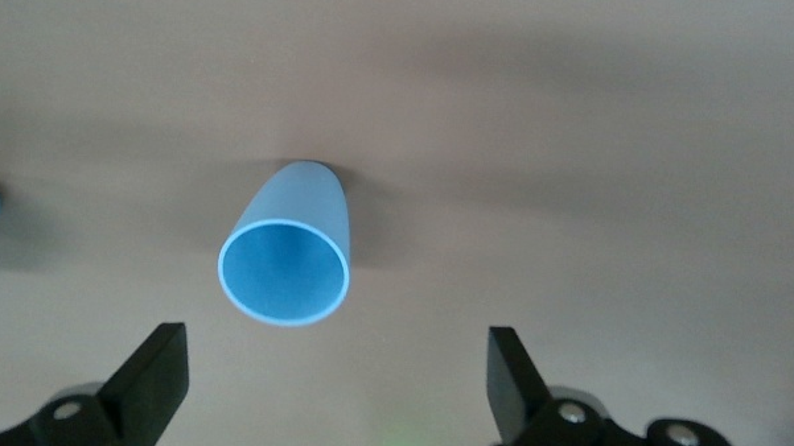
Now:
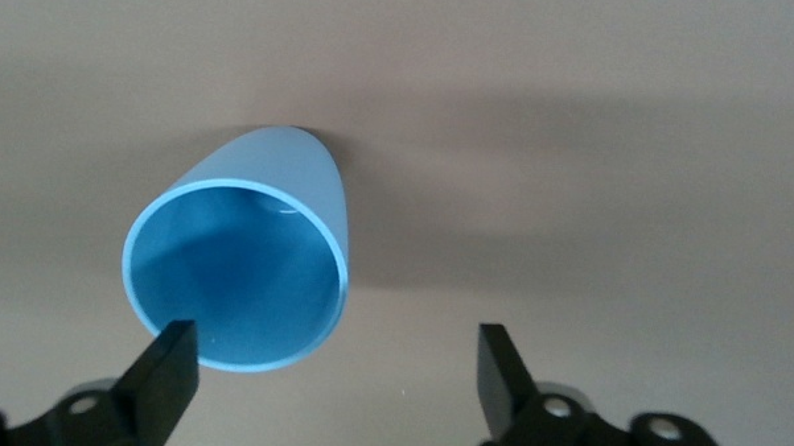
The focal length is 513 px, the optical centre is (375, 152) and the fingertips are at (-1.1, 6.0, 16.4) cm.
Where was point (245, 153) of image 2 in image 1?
[282, 193]
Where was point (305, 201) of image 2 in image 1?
[327, 232]
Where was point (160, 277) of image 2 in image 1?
[235, 275]
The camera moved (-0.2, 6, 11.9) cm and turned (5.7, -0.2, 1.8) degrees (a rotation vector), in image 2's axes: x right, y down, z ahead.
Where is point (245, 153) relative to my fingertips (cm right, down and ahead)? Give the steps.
Same point in image 1: (282, 193)
Lens distortion: small
Corrected for the turn = (282, 193) rotated by (-5.7, 0.2, -1.8) degrees = (285, 248)
Shift in y = 248 - 153 = 95 px
Pixels from centre = 248 - 152 = 96 px
Depth = (focal length * move down - pixels from centre * move ahead) / shift = (513 * 6 - 96 * 11.9) / 95 = (3078 - 1142.4) / 95 = 1935.6 / 95 = 20.4 cm
Right of the camera = (x - centre x) * depth / focal length = (245 - 375) * 20.4 / 513 = -5.2 cm
Down from the camera = (y - centre y) * depth / focal length = (153 - 152) * 20.4 / 513 = 0.0 cm
From the fingertips = (right, down, depth) - fingertips = (-5.2, 0.0, 20.4) - (-1.1, 6.0, 16.4) = (-4.1, -6.0, 4.0) cm
Would the fingertips close on that exact spot? no
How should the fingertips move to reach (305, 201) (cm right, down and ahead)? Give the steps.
Same point in image 1: (327, 232)
Lens distortion: small
Corrected for the turn = (327, 232) rotated by (-5.7, 0.2, -1.8) degrees = (331, 287)
Shift in y = 287 - 201 = 86 px
Pixels from centre = 287 - 152 = 135 px
Depth = (focal length * move down - pixels from centre * move ahead) / shift = (513 * 6 - 135 * 11.9) / 86 = (3078 - 1606.5) / 86 = 1471.5 / 86 = 17.1 cm
Right of the camera = (x - centre x) * depth / focal length = (305 - 375) * 17.1 / 513 = -2.3 cm
Down from the camera = (y - centre y) * depth / focal length = (201 - 152) * 17.1 / 513 = 1.6 cm
From the fingertips = (right, down, depth) - fingertips = (-2.3, 1.6, 17.1) - (-1.1, 6.0, 16.4) = (-1.2, -4.4, 0.7) cm
Would the fingertips close on that exact spot? no
